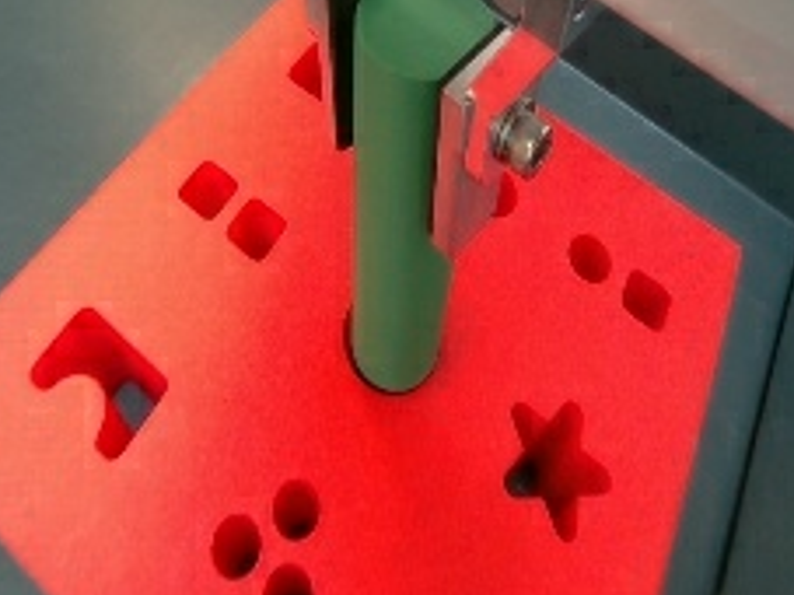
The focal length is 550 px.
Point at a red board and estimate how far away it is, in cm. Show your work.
Location: (281, 537)
Edge pixels: (39, 259), (666, 568)
Span in the image = sqrt((666 - 39)**2 + (568 - 259)**2) = 699 px
Physical span ~ 23.5 cm
Depth = focal length * physical span / span in the image = 550 * 23.5 / 699 = 18.5 cm
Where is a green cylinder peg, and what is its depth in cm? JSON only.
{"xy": [410, 33], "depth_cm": 12.2}
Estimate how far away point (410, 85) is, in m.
0.117
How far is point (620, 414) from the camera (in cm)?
19.8
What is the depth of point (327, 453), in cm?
18.2
